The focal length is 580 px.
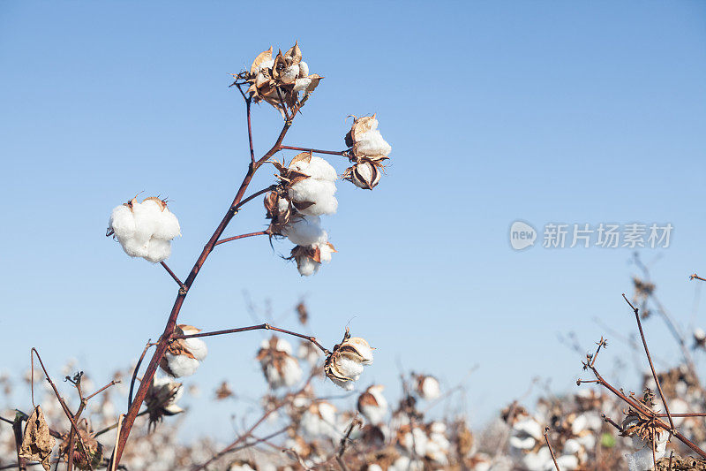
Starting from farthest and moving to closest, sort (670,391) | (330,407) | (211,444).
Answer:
(211,444) → (670,391) → (330,407)

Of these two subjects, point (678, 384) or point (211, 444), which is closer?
point (678, 384)

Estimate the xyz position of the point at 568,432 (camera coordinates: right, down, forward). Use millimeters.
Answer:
(1050, 958, 2801)

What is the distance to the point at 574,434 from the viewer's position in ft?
9.11

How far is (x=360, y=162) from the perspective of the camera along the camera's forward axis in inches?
58.1

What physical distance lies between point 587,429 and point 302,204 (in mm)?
2253

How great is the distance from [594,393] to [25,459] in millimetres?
3016

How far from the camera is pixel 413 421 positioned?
3408 millimetres

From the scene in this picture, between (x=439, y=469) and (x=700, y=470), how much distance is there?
221 cm

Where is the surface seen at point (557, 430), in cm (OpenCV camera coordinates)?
(99, 94, 278)

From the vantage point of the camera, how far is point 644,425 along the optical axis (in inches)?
55.0

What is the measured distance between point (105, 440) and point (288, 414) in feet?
24.6

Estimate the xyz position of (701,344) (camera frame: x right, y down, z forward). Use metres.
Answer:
(2.80, 0.87, 4.62)

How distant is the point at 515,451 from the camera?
2.88 meters

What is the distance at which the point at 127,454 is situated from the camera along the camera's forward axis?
6348 millimetres

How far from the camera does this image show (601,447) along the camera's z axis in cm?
374

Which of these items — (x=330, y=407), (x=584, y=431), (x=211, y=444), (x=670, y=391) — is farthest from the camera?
(x=211, y=444)

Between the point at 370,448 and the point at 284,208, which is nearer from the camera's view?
the point at 284,208

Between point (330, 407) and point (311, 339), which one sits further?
point (330, 407)

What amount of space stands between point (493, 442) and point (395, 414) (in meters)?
7.22

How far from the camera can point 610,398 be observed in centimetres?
438

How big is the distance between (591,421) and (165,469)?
252 inches

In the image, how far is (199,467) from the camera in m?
2.04
